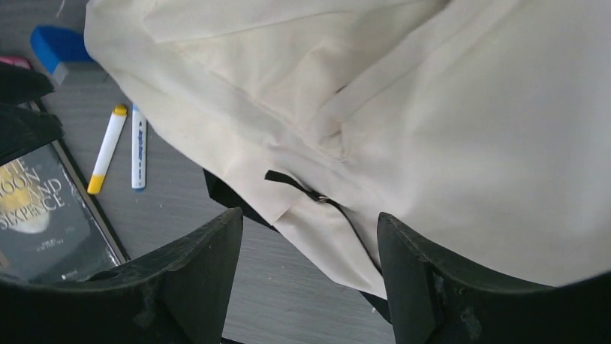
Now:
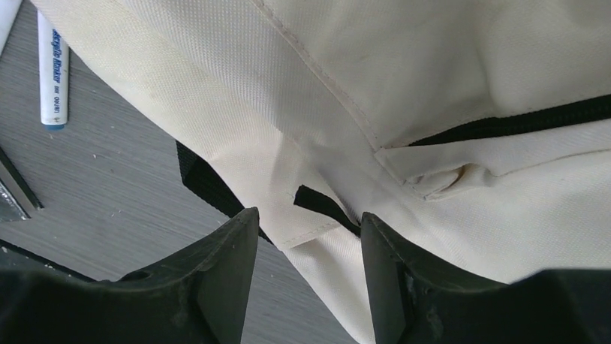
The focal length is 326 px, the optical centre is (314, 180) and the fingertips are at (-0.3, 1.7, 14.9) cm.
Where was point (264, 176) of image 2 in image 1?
[251, 176]
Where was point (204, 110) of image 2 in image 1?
[212, 141]
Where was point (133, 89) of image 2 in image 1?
[175, 136]
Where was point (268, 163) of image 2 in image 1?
[251, 165]
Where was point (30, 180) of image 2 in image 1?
[123, 239]
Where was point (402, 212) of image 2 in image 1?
[333, 174]
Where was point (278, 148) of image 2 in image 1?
[254, 154]
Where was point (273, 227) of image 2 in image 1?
[262, 208]
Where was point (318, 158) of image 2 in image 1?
[273, 154]
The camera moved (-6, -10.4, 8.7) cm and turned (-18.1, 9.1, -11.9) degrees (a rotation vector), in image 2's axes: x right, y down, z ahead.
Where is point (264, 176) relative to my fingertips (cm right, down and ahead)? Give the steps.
Match in image 1: (251, 176)
Lens distortion: small
Corrected for the turn = (251, 176) rotated by (18.1, -9.1, 11.9) degrees = (203, 46)
Shift in y = 46 − 176 = -130 px
Pixels from centre = 46 − 180 = -134 px
Depth = (focal length × move down − pixels from centre × move ahead) ÷ shift = (326 × (-10.4) − (-134) × 8.7) ÷ (-130) = (-3390.4 − (-1165.8)) ÷ (-130) = -2224.6 ÷ (-130) = 17.1 cm
Right of the camera = (x − centre x) × depth ÷ focal length = (264 − 314) × 17.1 ÷ 326 = -2.6 cm
Down from the camera = (y − centre y) × depth ÷ focal length = (176 − 180) × 17.1 ÷ 326 = -0.2 cm
Offset = (right, down, depth) − fingertips = (-2.6, -0.2, 17.1) − (-0.3, 1.7, 14.9) = (-2.3, -1.9, 2.2) cm
If I closed now, would that point be between the fingertips? no
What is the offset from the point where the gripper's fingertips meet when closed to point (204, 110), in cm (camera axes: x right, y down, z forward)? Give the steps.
Match in image 1: (212, 141)
Lens distortion: small
Corrected for the turn = (212, 141) rotated by (18.1, -9.1, 11.9) degrees = (161, -9)
Shift in y = -9 − 110 = -119 px
Pixels from centre = -9 − 180 = -189 px
Depth = (focal length × move down − pixels from centre × move ahead) ÷ shift = (326 × (-10.4) − (-189) × 8.7) ÷ (-119) = (-3390.4 − (-1644.3)) ÷ (-119) = -1746.1 ÷ (-119) = 14.7 cm
Right of the camera = (x − centre x) × depth ÷ focal length = (204 − 314) × 14.7 ÷ 326 = -5.0 cm
Down from the camera = (y − centre y) × depth ÷ focal length = (110 − 180) × 14.7 ÷ 326 = -3.2 cm
Offset = (right, down, depth) − fingertips = (-5.0, -3.2, 14.7) − (-0.3, 1.7, 14.9) = (-4.7, -4.9, -0.2) cm
If I closed now, would that point be between the fingertips? no
